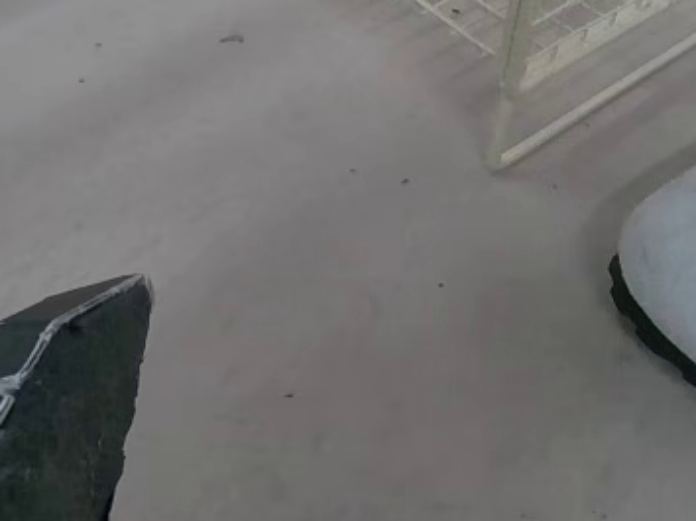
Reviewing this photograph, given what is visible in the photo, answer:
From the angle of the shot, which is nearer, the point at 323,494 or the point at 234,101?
the point at 323,494

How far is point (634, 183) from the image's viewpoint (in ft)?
0.731

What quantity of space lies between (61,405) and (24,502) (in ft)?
0.034

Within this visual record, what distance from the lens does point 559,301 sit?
201mm

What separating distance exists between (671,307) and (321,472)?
0.091 metres

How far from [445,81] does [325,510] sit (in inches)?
5.64

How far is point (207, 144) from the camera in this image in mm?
237

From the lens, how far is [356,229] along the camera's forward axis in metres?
0.216

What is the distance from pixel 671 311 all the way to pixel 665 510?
4.5 centimetres

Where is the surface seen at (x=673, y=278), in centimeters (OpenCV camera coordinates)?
(7.9, 0.4, 18.3)

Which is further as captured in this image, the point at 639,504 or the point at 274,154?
the point at 274,154

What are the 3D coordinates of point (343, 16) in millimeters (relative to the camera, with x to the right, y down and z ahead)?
(-2, -88, 272)

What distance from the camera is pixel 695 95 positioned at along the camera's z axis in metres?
0.244

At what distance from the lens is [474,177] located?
0.743ft

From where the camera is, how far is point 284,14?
274 millimetres

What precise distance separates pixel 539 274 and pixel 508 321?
0.018 m

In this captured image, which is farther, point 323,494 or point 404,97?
point 404,97

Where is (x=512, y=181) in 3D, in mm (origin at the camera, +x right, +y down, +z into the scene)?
(48, -23, 225)

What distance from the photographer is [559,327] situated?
0.196m

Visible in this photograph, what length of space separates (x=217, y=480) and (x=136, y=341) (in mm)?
88

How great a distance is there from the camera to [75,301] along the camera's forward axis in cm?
8.5
